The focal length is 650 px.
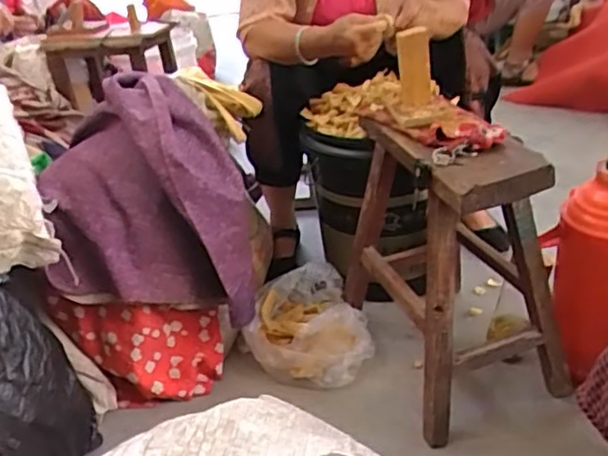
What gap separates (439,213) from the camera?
91.1 centimetres

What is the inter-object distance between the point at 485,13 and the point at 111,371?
2.120 m

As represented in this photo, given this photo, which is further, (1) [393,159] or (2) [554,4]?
(2) [554,4]

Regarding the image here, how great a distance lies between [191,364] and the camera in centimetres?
118.2

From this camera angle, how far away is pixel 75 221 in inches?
43.28

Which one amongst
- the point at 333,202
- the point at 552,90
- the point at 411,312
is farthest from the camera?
the point at 552,90

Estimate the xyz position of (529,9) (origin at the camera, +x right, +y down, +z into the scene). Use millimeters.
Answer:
(884, -855, 2556)

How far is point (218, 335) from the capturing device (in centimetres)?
123.0

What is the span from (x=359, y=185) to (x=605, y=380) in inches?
22.93

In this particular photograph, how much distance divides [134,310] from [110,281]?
0.210ft

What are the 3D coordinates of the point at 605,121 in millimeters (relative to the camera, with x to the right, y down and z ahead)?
(950, -335, 2059)

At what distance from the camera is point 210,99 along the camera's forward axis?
4.055 ft

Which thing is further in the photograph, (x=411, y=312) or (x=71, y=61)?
(x=71, y=61)

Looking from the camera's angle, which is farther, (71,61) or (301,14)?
(71,61)

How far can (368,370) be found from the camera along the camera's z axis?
1167mm

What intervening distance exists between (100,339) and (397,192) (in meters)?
0.608

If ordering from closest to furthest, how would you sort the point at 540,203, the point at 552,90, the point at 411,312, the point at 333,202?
the point at 411,312 → the point at 333,202 → the point at 540,203 → the point at 552,90

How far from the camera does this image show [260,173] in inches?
59.21

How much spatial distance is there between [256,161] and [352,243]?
12.55 inches

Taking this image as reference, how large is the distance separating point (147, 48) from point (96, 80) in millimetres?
296

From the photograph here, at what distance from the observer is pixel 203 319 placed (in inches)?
47.64

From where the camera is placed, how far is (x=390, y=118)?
3.500ft

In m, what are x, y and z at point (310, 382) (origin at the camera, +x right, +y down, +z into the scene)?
(0.011, 0.275, 1.162)
